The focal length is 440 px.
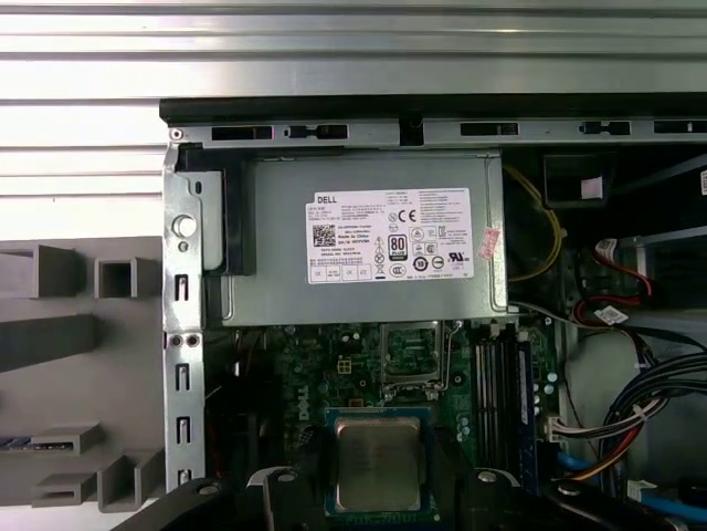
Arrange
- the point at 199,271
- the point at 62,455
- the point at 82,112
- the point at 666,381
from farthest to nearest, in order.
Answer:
1. the point at 82,112
2. the point at 62,455
3. the point at 666,381
4. the point at 199,271

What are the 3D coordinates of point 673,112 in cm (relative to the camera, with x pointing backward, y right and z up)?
(-20.1, 14.9, 7.4)

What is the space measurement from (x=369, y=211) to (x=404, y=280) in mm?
36

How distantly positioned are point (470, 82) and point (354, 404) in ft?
0.935

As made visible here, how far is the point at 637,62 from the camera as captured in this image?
0.381 meters

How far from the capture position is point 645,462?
361mm

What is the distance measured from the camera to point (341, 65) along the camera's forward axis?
0.370 metres

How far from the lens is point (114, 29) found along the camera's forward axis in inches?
14.35

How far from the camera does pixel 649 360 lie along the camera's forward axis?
30.9 centimetres

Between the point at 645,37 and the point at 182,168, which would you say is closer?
the point at 182,168

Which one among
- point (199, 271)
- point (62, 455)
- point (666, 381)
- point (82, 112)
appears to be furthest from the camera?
point (82, 112)

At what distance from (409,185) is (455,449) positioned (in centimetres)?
12.1

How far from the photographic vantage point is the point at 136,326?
34.8cm

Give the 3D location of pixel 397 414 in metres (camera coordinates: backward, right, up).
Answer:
(-0.154, 0.015, -0.050)

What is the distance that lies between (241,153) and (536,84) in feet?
0.972

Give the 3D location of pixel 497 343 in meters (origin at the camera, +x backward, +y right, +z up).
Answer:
(-0.338, 0.111, -0.056)

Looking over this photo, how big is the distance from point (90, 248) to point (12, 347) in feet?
0.367

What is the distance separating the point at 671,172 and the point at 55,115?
1.473 ft

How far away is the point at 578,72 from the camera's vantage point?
378mm

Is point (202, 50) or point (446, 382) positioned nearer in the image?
point (446, 382)

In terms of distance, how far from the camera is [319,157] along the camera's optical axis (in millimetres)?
204

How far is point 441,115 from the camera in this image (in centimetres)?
19.7

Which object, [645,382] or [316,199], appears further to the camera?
[645,382]
